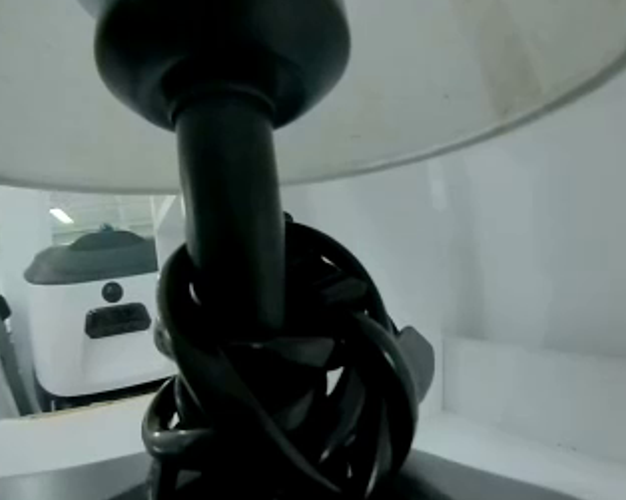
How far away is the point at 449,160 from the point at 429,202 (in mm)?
54

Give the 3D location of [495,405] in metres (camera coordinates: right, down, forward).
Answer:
(0.169, 0.138, 0.233)

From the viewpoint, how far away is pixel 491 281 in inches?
10.32

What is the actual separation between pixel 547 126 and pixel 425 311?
19.1 centimetres

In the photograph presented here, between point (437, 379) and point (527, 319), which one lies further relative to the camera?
point (437, 379)

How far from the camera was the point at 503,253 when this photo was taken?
0.828ft

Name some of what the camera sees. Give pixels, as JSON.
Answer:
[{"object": "dark stem", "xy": [230, 180]}, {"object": "black cord", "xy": [286, 381]}]

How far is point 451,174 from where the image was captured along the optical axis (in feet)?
0.95

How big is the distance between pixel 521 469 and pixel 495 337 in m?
0.12

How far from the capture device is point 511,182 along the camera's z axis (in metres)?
0.24

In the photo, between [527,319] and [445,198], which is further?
[445,198]

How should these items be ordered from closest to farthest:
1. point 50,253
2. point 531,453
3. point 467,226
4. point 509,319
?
point 531,453 → point 509,319 → point 467,226 → point 50,253

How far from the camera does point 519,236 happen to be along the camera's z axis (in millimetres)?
240

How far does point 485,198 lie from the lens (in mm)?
264

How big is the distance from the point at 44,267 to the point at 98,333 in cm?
24.1

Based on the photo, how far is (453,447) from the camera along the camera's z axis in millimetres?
222

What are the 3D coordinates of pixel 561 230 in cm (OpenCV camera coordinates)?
(20.1, -1.9, 20.9)

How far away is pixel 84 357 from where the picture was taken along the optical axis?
0.60m
